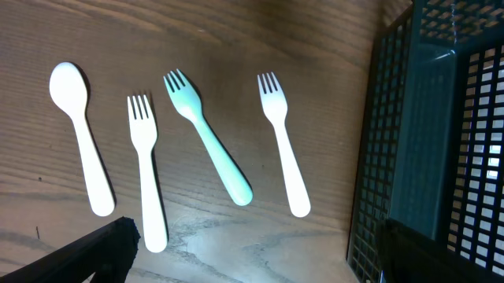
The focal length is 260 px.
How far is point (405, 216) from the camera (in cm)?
28.7
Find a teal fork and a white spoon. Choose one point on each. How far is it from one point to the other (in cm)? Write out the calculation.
Teal fork: pixel (183, 93), depth ~ 25.8 cm
White spoon: pixel (67, 86), depth ~ 25.4 cm
Offset across the image ~ 11.6 cm
Depth offset = 25.8 - 25.4 = 0.4 cm
Straight-line distance = sqrt(offset across the image**2 + depth offset**2) = sqrt(11.6**2 + 0.4**2) = 11.6 cm
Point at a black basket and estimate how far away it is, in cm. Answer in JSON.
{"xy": [429, 181], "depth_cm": 28.9}
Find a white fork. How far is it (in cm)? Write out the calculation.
Position in the image: (142, 123)
Opposite edges: (138, 96), (159, 251)
Size in the image = sqrt((159 - 138)**2 + (251 - 96)**2) = 156 px
True size ~ 16.2 cm
Depth = focal length * true size / size in the image = 260 * 16.2 / 156 = 27.0 cm
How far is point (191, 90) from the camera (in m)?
0.260
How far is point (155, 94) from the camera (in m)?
0.266
